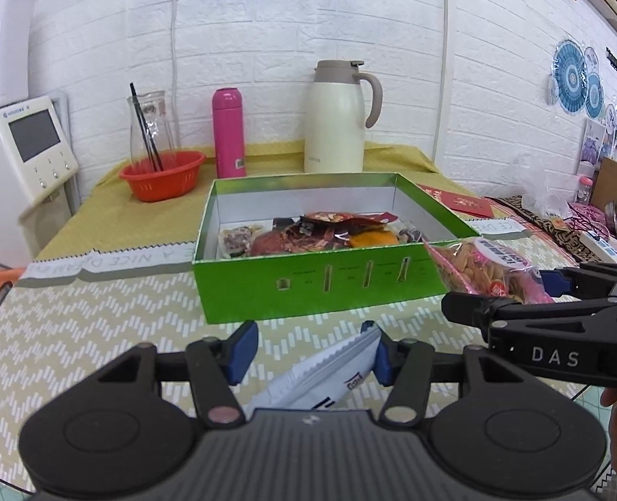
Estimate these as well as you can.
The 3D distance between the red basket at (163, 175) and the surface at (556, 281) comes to 55.4 cm.
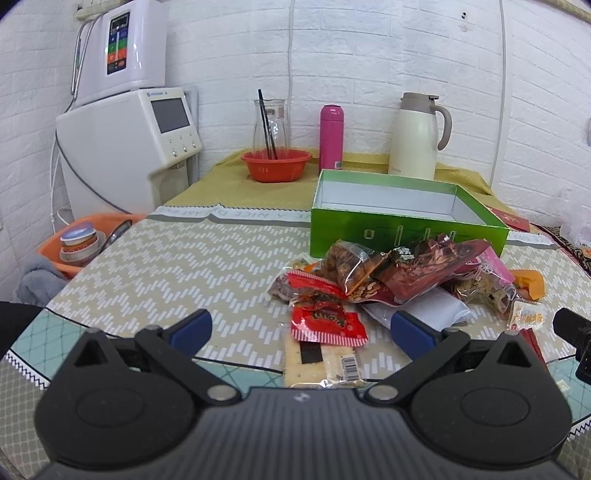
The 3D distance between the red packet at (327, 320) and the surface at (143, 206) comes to 65.0 cm.
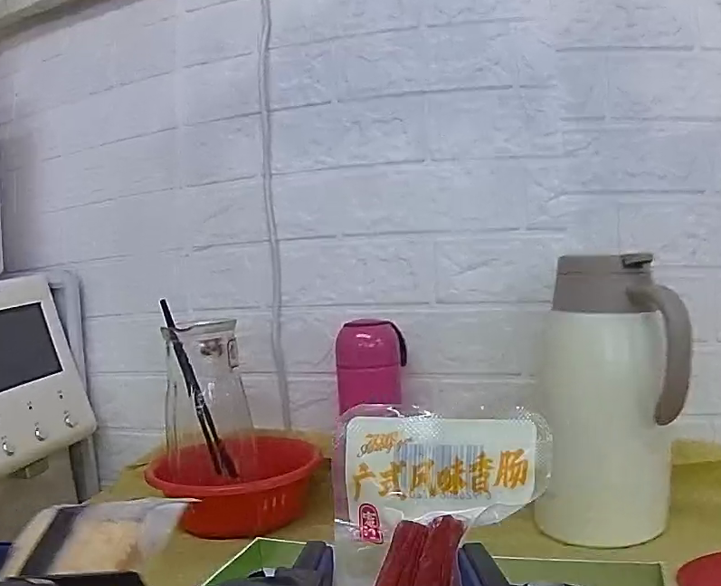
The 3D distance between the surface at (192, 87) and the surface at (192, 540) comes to 52.1 cm.
